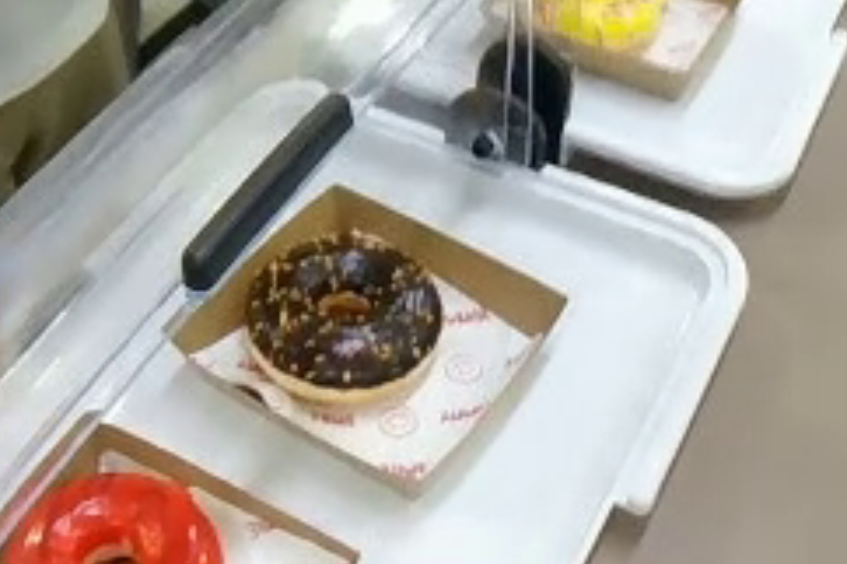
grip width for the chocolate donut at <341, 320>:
8.9cm.
